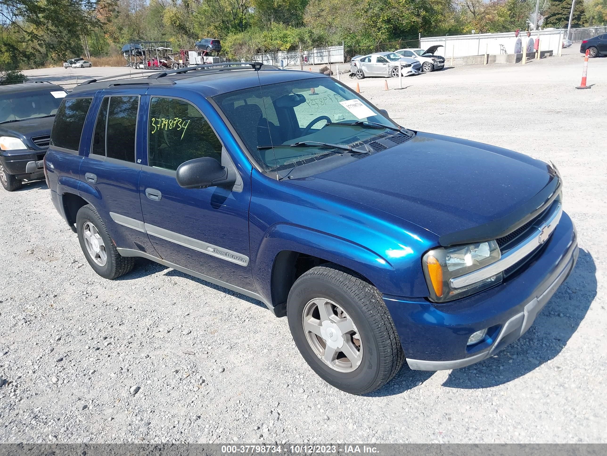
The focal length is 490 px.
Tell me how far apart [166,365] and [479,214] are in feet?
8.18

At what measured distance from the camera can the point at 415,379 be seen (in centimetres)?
327

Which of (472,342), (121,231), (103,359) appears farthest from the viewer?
(121,231)

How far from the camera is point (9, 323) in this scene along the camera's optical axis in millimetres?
4559

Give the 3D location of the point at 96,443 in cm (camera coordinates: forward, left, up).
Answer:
(298, 127, -132)

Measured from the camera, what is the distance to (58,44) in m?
33.1

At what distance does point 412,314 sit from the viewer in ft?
8.60

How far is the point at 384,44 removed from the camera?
45.2 metres

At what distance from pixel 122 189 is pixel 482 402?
3.32 metres

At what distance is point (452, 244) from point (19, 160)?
8.77m

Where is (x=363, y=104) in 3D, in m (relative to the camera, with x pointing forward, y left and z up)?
(4.47, -0.56, 1.14)

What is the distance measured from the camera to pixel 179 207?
3.81m

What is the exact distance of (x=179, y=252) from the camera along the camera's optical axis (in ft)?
13.4

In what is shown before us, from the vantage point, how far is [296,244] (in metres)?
3.01

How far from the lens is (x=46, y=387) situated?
3.56 metres

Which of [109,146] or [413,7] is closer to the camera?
[109,146]

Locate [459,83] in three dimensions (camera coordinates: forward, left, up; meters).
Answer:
(20.78, -6.65, 6.14)

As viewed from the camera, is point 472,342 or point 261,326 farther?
point 261,326

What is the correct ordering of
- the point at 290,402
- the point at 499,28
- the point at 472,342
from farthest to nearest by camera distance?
1. the point at 499,28
2. the point at 290,402
3. the point at 472,342

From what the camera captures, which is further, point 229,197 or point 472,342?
point 229,197

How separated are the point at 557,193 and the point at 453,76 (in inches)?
933

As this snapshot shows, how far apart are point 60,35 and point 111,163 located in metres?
33.9

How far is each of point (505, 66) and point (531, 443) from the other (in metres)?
29.7
